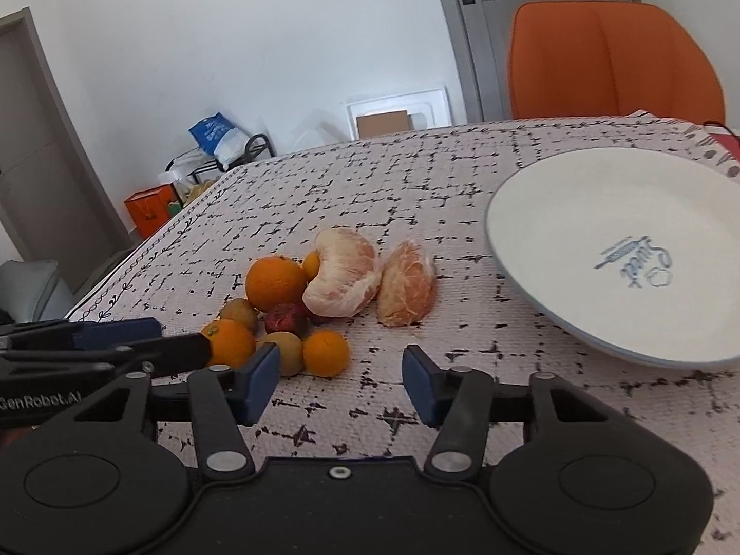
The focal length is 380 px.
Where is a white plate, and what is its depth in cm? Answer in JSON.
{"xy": [621, 243], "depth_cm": 19.9}
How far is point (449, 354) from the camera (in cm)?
18.7
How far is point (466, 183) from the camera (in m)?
0.33
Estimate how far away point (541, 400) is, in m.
0.07
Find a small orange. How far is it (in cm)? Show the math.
Pixel: (324, 347)
Edge pixels: (326, 330), (326, 377)
Size in the image = 377 - 330 = 47 px
True size: about 2.5 cm
Distance from the camera = focal length * true size / size in the image = 380 * 2.5 / 47 = 20.2 cm
